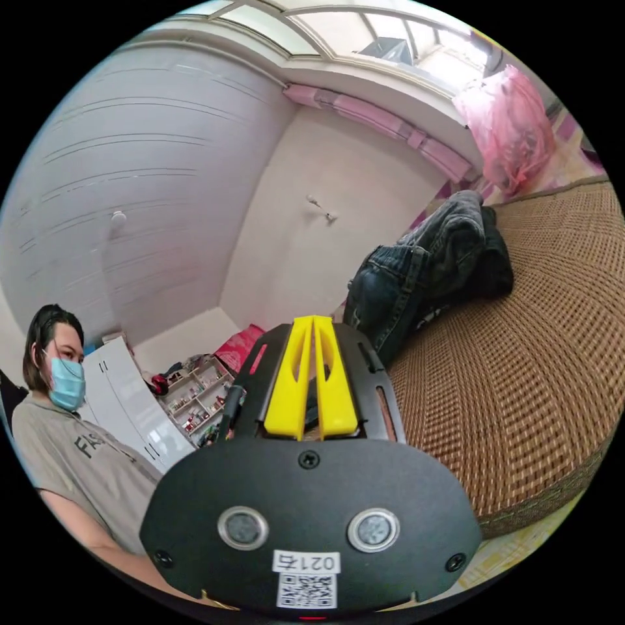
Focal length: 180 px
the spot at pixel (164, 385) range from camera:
253 centimeters
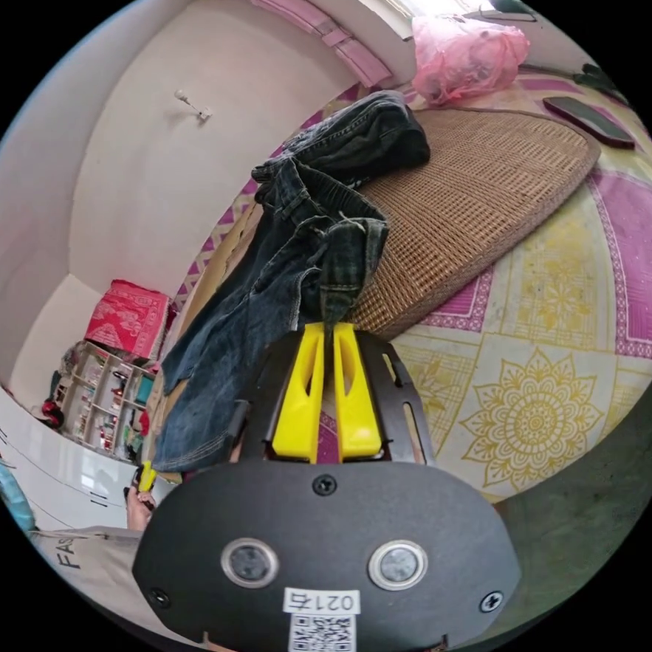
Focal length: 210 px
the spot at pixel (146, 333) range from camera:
249 centimeters
